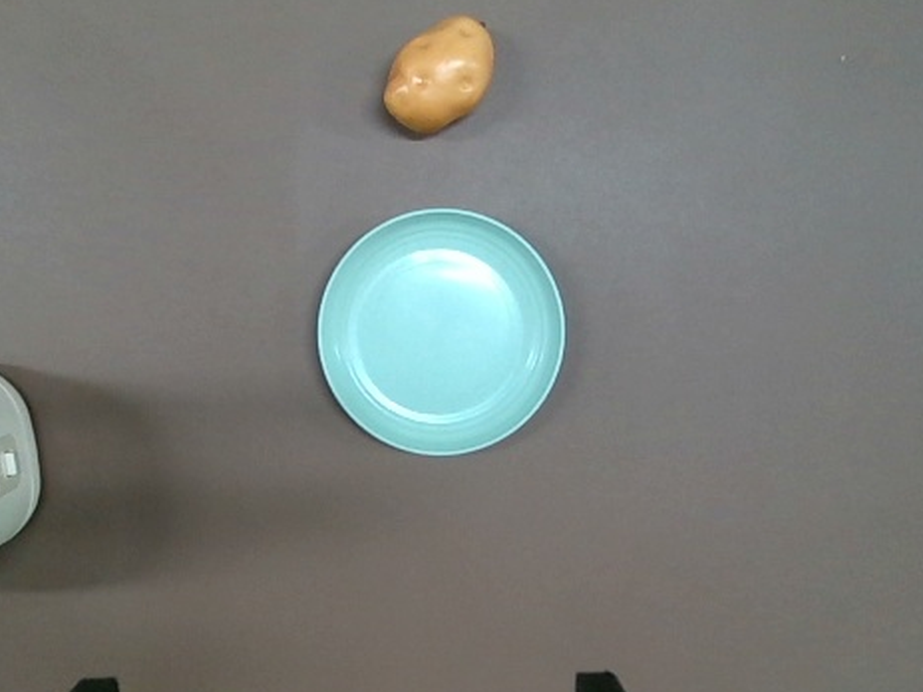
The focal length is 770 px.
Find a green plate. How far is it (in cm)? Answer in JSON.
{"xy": [442, 311], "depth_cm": 62.5}
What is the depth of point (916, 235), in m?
0.623
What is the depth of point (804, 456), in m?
0.652
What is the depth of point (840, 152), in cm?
61.3
